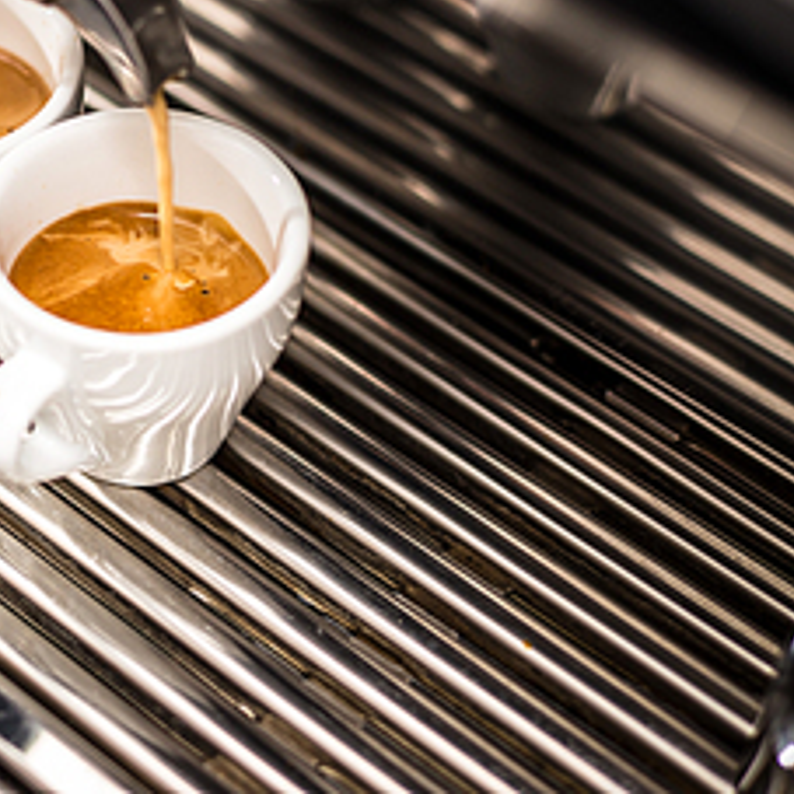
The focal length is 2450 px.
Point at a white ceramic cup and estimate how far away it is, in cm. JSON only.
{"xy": [106, 369], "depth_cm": 45.3}
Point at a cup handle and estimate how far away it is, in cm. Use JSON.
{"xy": [22, 421], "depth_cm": 45.0}
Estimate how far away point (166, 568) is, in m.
0.47
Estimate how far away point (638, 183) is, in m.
0.52
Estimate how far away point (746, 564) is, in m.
0.47
